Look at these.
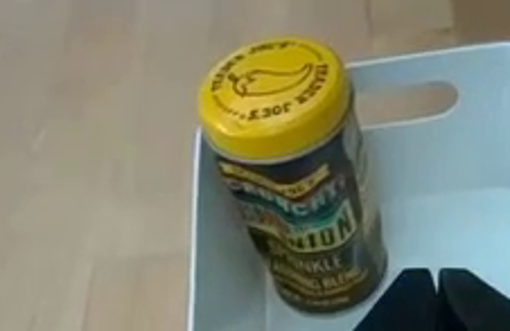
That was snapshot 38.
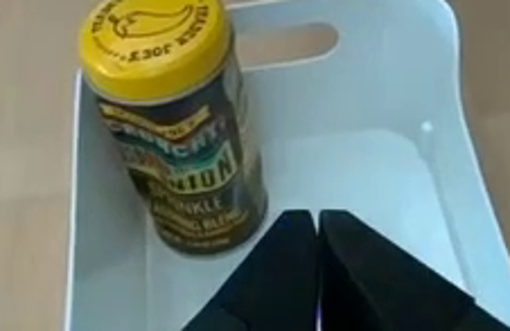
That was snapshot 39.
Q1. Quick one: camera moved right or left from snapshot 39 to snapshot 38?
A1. left

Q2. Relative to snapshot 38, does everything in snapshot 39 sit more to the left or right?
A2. left

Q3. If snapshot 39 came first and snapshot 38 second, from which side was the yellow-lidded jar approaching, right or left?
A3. left

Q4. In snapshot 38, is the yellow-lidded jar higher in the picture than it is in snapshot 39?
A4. no

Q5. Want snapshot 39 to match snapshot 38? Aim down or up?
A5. up

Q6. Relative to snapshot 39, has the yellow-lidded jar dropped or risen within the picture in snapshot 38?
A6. dropped

